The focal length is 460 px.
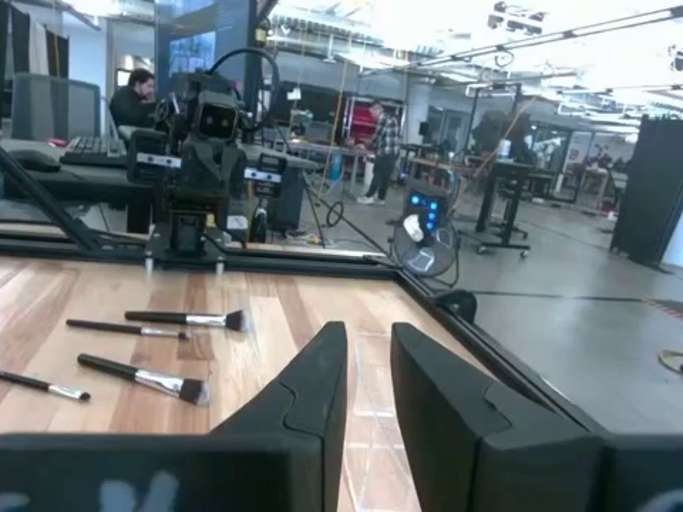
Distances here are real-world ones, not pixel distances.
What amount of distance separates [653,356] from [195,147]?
10.597 ft

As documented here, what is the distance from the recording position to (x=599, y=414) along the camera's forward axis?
7.068ft

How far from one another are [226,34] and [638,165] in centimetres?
531.3

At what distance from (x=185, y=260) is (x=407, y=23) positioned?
4.99 metres

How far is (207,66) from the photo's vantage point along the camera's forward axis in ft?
3.67

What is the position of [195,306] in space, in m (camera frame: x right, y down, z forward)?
(-0.190, 0.066, 0.594)

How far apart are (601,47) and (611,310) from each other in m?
3.01

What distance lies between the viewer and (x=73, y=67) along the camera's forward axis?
4395 mm

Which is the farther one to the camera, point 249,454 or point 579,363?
point 579,363

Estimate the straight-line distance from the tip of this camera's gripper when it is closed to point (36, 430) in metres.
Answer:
0.35

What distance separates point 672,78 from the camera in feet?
15.84

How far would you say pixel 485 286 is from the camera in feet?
12.02

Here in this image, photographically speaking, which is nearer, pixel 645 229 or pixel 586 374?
pixel 586 374

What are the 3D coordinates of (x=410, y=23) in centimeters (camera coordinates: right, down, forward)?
(72.9, -247.3, 494.2)

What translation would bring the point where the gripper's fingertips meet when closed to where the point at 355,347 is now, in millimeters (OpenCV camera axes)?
(9, 91, 448)

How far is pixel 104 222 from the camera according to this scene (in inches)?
42.05

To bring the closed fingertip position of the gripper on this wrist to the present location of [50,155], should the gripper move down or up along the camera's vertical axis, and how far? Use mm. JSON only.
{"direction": "up", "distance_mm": 248}

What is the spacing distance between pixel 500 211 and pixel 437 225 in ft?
6.03

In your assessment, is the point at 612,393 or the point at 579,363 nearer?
the point at 612,393

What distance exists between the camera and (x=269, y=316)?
1.977ft

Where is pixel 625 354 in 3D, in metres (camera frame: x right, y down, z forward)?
(1.710, 0.597, 2.837)

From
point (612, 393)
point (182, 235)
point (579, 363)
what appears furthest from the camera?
point (579, 363)

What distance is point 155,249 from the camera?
28.01 inches

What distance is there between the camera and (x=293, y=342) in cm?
54.7

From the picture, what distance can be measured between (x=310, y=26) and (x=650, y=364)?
427.0 centimetres

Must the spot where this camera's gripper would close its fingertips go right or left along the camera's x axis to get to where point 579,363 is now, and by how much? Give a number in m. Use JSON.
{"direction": "right", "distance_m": 1.328}

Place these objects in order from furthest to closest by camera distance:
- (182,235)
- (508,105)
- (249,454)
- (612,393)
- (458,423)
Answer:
(508,105) > (612,393) > (182,235) > (458,423) > (249,454)
